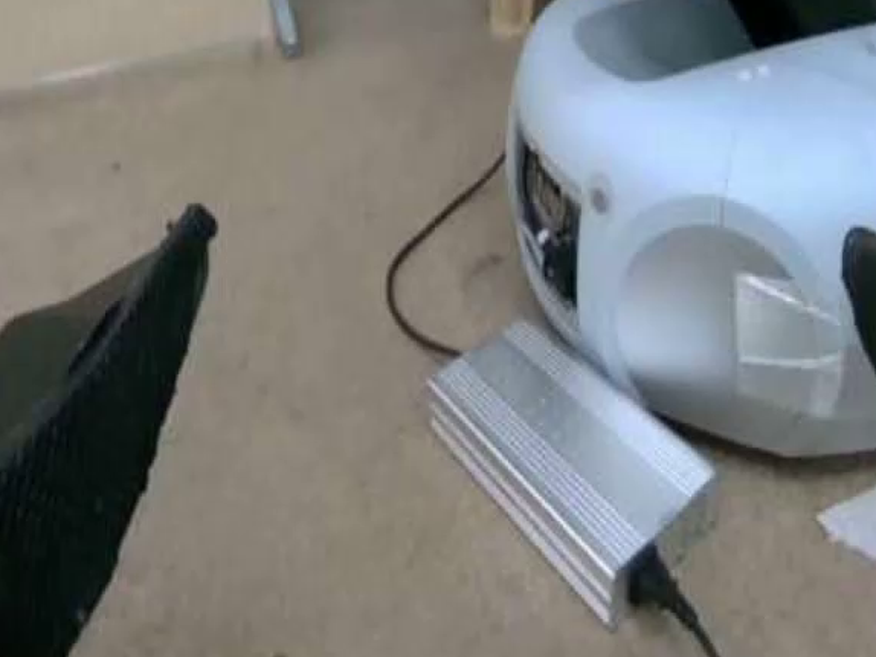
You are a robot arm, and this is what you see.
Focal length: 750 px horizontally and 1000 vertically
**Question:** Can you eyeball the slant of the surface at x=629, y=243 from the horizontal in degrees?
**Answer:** 80

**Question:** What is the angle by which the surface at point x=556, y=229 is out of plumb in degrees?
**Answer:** 10

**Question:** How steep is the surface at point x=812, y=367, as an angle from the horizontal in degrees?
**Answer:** 86

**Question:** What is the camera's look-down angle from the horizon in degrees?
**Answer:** 36

